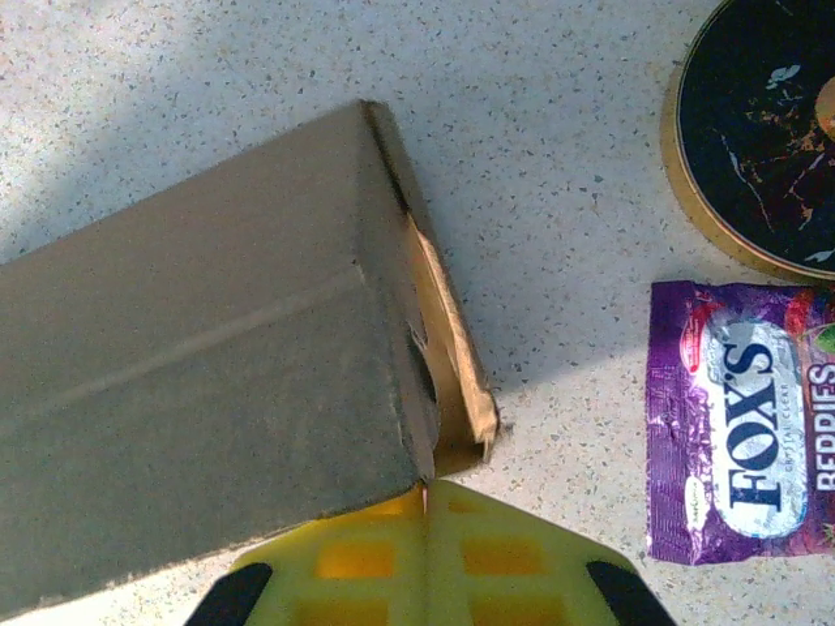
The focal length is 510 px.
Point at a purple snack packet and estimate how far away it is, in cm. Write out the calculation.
Location: (740, 365)
Opposite edges: (740, 284), (740, 560)
Size in pixels = 560 - 284 = 276 px
Actual size: about 12.6 cm
Distance from the camera = focal length * actual size / size in pixels = 510 * 12.6 / 276 = 23.3 cm
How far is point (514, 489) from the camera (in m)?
0.266
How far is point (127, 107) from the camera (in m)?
0.310
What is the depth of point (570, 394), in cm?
26.2
